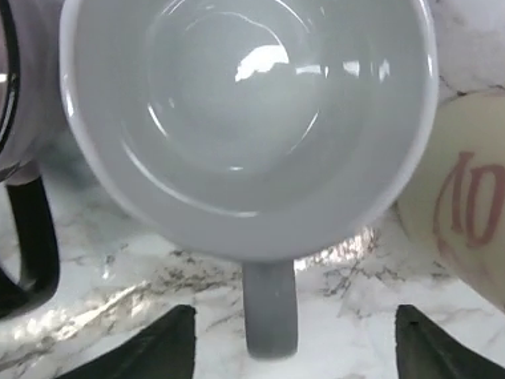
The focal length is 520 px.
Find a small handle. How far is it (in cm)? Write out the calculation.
Position in the image: (269, 291)
Opposite edges: (245, 312), (297, 309)
Apparent size = √((297 − 245)² + (312 − 309)²) = 52 px
Real size ≈ 1.5 cm
Distance from the camera = focal length × real size ÷ apparent size = 520 × 1.5 ÷ 52 = 15.0 cm
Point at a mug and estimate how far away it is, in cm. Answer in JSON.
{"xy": [249, 67], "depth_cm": 20.2}
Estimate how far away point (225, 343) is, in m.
0.236
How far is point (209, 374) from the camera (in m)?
0.239
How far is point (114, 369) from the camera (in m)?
0.098
